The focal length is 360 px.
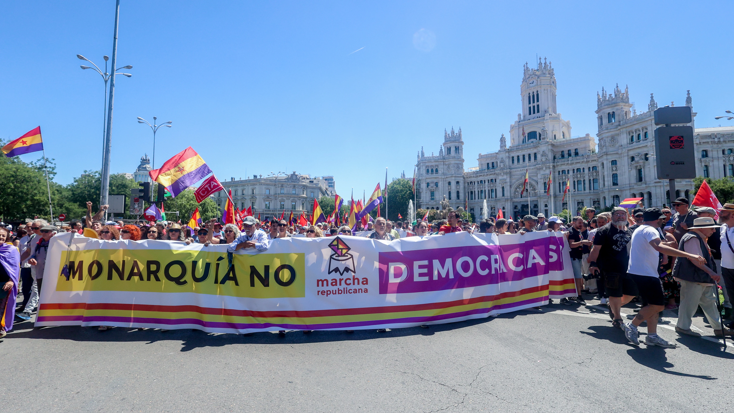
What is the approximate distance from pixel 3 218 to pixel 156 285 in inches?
1533

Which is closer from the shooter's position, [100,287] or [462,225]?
[100,287]

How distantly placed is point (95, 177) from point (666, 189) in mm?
87203

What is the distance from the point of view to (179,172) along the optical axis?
9648mm

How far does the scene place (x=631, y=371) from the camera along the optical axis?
4.01 m

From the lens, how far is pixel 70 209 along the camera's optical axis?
42281mm

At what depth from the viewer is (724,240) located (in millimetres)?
5172

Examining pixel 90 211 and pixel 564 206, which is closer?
pixel 90 211

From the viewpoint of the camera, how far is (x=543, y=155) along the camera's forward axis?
7831cm

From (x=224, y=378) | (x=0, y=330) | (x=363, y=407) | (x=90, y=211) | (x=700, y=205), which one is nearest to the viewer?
(x=363, y=407)

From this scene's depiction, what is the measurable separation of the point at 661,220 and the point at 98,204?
51.0 meters

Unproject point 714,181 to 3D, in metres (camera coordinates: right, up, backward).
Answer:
(32.22, 2.30, -32.97)

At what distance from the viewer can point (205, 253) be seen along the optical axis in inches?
223

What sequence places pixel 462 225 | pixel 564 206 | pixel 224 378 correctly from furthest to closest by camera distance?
pixel 564 206 > pixel 462 225 > pixel 224 378

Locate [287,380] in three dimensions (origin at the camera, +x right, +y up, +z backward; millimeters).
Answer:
(-852, -1878, -3828)

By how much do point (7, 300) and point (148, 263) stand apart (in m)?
2.02

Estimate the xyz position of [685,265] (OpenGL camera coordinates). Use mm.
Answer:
(4704, -872, -5250)

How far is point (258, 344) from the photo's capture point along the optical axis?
16.4 feet

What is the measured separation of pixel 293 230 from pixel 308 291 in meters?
9.43

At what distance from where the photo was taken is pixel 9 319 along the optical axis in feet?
17.7

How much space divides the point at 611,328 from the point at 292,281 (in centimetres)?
512

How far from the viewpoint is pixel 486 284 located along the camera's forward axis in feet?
20.6

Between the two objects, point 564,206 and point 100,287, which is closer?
point 100,287
